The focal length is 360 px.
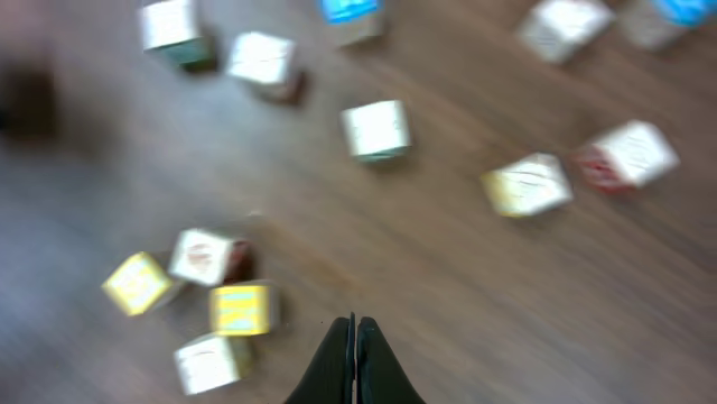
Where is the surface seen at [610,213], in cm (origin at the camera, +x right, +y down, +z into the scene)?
(17.4, 0.9, 24.6)

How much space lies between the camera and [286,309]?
252 millimetres

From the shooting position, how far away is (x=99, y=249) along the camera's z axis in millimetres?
262

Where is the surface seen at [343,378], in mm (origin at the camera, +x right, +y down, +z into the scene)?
(-2, 31, 63)

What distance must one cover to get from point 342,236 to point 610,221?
183mm

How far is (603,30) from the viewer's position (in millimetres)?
255

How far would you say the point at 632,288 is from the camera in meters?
0.241

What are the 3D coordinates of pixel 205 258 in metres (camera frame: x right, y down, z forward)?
(-0.093, 0.036, 0.226)

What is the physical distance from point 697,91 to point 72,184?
45.1 cm

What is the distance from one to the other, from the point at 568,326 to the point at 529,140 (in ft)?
0.419

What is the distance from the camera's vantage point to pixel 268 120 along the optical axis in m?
0.262

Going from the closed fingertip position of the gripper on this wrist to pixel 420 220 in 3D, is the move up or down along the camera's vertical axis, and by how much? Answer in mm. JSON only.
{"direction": "up", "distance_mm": 21}

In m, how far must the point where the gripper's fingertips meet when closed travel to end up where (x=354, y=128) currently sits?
0.156

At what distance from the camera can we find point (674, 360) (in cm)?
23.7

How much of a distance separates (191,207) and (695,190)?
0.349 m

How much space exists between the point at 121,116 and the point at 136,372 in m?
0.185

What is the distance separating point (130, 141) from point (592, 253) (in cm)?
33.7

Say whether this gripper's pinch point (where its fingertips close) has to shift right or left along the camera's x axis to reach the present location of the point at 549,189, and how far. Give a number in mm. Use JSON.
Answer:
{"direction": "right", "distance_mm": 118}

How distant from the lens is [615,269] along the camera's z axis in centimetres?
24.3

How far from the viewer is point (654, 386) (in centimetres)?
23.6

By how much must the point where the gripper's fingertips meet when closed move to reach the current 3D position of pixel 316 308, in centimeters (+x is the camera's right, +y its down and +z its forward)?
(-2.6, 3.9, 15.6)

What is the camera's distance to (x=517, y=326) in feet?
0.798
